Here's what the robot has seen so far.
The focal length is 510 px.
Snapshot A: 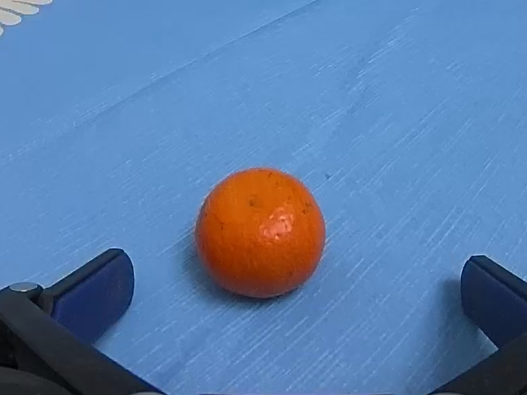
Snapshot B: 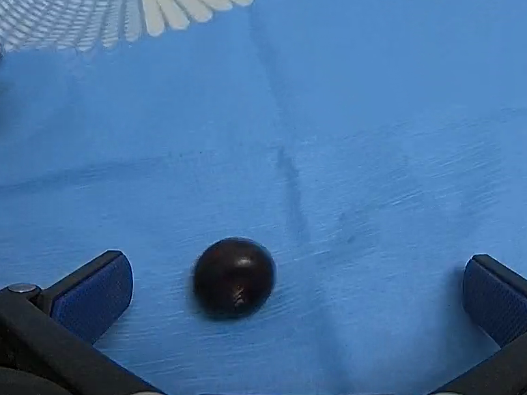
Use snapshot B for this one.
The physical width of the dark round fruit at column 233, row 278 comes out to 2.4 cm.
